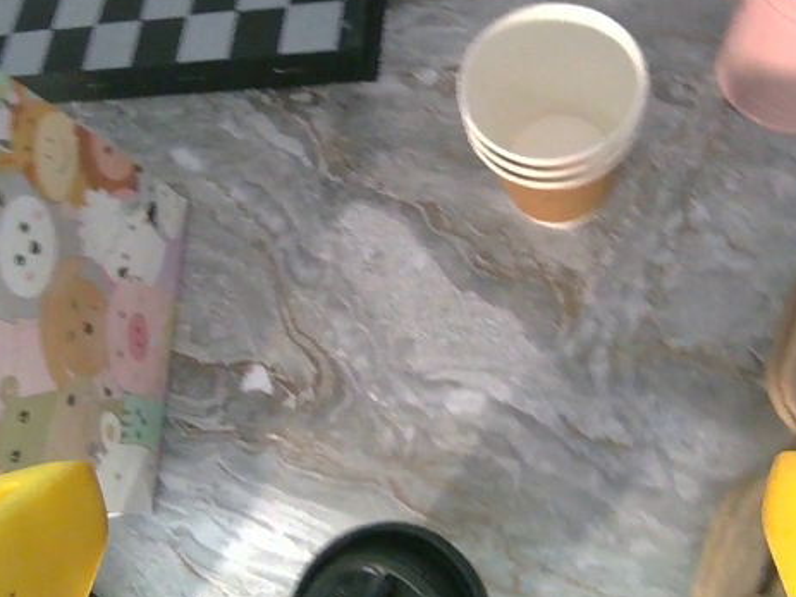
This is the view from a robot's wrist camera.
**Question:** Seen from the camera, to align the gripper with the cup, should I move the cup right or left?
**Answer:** left

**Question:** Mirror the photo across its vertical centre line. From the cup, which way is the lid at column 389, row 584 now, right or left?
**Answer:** right

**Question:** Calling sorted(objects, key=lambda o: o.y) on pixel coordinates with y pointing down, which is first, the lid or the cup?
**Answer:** the cup

